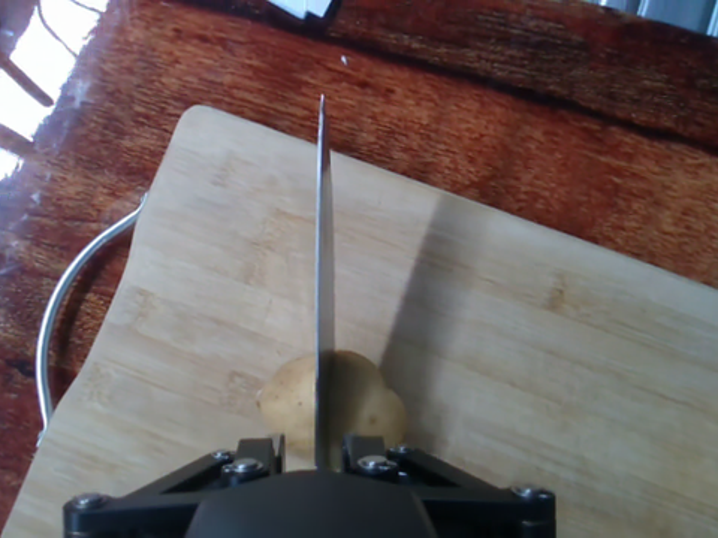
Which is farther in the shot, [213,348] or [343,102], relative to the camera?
[343,102]

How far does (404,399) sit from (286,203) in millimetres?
110

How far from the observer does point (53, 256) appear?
0.340 meters

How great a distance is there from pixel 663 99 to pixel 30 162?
0.335 m

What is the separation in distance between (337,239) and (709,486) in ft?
0.677

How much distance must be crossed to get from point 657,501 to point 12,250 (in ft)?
1.100

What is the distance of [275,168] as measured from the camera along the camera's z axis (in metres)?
0.334

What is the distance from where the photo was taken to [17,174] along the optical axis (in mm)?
345

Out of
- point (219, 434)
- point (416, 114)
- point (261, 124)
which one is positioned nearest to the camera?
point (219, 434)

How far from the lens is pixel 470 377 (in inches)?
12.74

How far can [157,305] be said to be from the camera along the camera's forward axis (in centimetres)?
32.1

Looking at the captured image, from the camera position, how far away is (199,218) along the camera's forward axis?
32.8 cm

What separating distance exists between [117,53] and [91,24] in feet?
0.071

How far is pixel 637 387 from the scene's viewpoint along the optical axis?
32.6cm

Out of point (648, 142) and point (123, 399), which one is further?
point (648, 142)

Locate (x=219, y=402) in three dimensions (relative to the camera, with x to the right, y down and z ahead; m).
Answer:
(-0.066, 0.063, 0.316)

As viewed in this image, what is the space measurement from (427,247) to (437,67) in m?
0.103

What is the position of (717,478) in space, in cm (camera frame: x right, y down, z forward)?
(16.5, 9.7, 32.3)

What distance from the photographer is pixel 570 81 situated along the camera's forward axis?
1.204 ft

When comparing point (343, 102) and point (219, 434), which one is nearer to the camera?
point (219, 434)

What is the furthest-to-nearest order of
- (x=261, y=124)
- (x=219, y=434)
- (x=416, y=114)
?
(x=416, y=114) > (x=261, y=124) > (x=219, y=434)

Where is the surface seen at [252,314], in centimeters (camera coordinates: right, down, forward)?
(-5.1, 2.2, 32.3)

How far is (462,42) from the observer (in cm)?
36.7
